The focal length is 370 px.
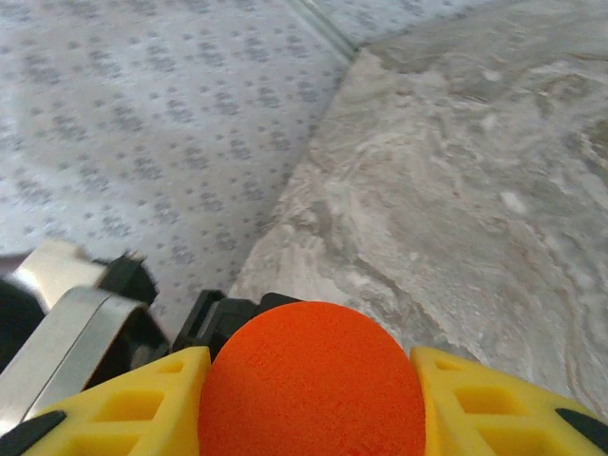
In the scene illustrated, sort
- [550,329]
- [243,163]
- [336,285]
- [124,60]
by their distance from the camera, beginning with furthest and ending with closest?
[243,163]
[124,60]
[336,285]
[550,329]

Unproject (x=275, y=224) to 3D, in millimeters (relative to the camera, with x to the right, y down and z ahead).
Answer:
(-56, -7, 690)

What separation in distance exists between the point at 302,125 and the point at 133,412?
754 millimetres

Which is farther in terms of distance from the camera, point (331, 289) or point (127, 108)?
point (127, 108)

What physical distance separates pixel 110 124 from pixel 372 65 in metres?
0.464

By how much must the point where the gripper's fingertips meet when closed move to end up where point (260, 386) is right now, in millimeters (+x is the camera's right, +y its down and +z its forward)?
(-10, -2, -16)

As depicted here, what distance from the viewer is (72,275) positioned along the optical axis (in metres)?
0.124

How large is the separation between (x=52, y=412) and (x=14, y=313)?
0.281ft

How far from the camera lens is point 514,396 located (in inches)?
2.77

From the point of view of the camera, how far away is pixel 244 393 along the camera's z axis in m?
0.077

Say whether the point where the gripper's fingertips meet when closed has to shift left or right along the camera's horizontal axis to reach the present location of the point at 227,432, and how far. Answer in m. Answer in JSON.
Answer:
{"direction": "left", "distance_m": 0.017}

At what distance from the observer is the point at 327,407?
7.5 cm

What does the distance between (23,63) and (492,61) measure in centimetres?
65.0

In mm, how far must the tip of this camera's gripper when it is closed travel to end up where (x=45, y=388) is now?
68

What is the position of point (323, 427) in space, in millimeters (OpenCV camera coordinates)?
(4, 39, 73)

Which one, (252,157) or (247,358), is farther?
(252,157)

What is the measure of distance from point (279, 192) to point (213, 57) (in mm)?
284

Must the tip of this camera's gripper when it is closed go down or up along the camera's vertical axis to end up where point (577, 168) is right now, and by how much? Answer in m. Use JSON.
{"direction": "up", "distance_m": 0.087}

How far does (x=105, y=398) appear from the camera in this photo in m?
0.071

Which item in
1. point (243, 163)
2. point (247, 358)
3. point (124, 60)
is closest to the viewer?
point (247, 358)

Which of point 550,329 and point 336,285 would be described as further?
point 336,285

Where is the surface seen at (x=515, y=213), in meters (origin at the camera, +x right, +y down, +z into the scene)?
(0.195, -0.014, 0.343)

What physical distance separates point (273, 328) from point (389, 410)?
0.098 feet

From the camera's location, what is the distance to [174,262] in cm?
71.4

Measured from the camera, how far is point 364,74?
67.4 cm

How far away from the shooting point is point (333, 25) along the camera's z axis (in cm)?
73.0

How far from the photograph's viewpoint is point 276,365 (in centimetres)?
7.9
